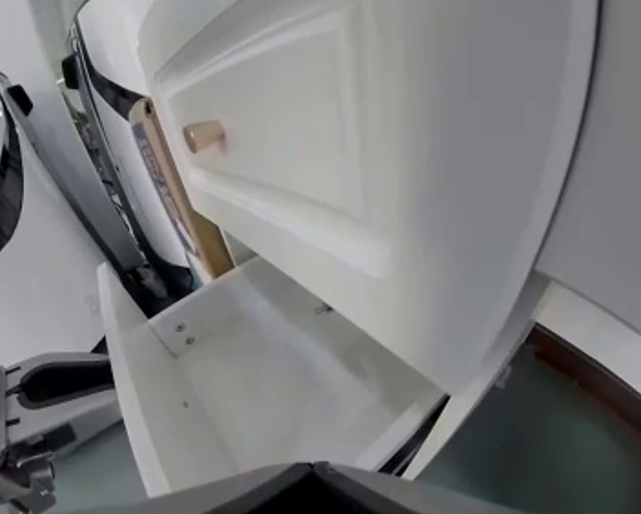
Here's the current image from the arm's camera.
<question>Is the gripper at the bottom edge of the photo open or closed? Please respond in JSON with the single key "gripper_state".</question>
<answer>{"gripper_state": "closed"}</answer>
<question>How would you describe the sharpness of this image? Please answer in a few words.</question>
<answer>Somewhat soft and slightly blurry.</answer>
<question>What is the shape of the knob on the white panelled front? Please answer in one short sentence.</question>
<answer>The knob is roughly cylindrical.</answer>
<question>Range to the open drawer seen at (250, 359) in centimetres?</question>
<answer>The camera is 37.1 cm from the open drawer seen at (250, 359).</answer>
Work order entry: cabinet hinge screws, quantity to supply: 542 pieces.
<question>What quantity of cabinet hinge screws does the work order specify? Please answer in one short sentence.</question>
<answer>The work order specifies 542 pieces.</answer>
